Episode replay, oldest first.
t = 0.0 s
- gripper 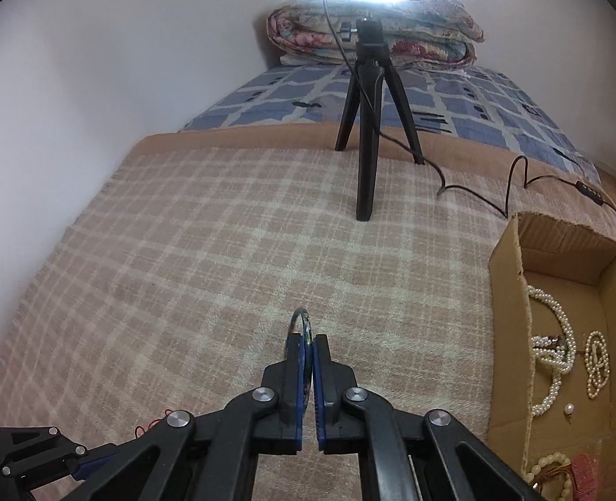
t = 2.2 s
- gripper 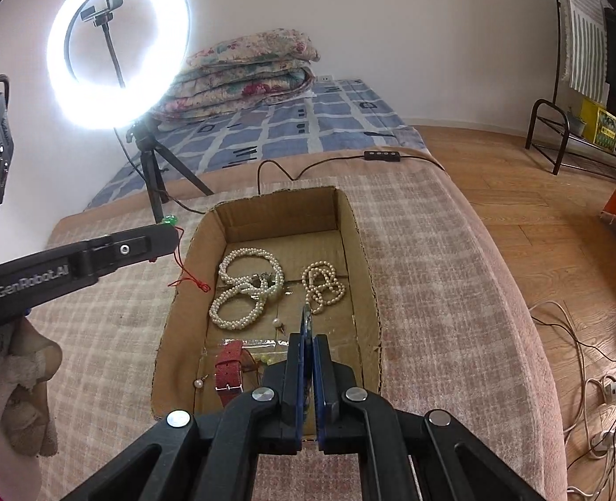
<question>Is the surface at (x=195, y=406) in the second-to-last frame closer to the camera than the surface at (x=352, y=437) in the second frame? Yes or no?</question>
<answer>no</answer>
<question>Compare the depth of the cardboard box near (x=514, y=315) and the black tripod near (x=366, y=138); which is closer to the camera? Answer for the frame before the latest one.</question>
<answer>the cardboard box</answer>
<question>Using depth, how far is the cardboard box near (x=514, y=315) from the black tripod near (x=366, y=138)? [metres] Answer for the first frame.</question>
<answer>0.198 m</answer>
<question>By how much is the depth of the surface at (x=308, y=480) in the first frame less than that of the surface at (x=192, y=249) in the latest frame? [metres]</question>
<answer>0.150 m</answer>
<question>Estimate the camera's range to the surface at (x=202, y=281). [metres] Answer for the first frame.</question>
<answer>0.238 m</answer>
